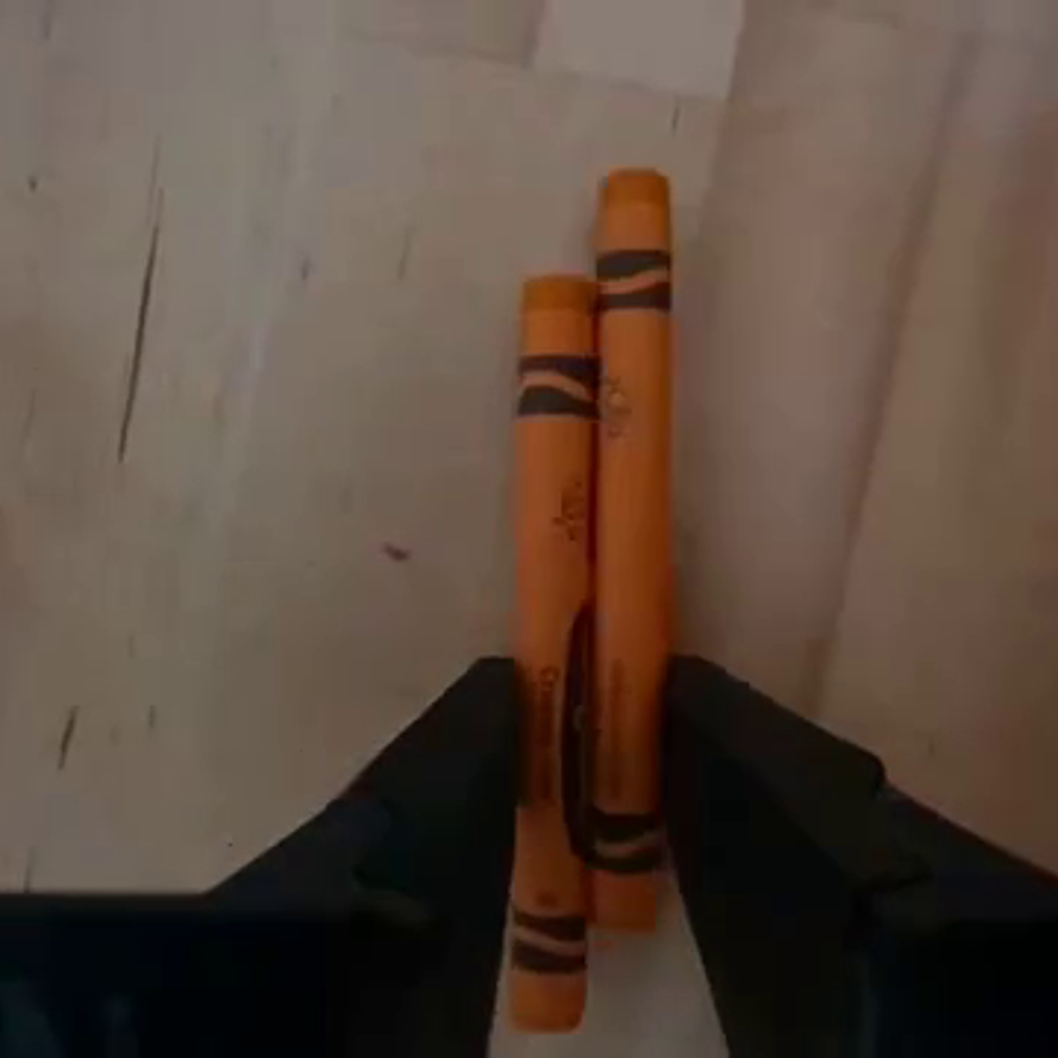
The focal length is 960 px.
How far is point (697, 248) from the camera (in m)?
0.104
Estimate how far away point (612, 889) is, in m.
0.097
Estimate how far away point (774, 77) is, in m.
0.103
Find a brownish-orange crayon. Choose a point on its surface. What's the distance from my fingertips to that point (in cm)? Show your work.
Where the fingertips would meet: at (609, 704), depth ≈ 11.0 cm
Brownish-orange crayon: at (636, 195), depth ≈ 9.6 cm
Forward = object depth - fingertip depth = 9.6 - 11.0 = -1.4 cm
Right of the fingertips ≈ 0.2 cm
Down from the fingertips ≈ -5.4 cm
Straight-line distance = √(forward² + right² + down²) = √((-1.4)² + 0.2² + (-5.4)²) = 5.6 cm
